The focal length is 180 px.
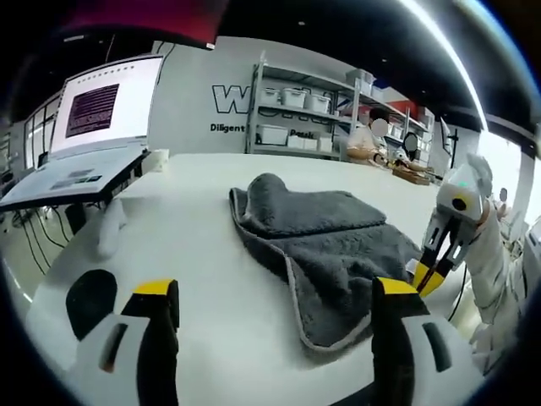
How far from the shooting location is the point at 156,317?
0.056 m

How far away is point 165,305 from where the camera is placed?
65 mm
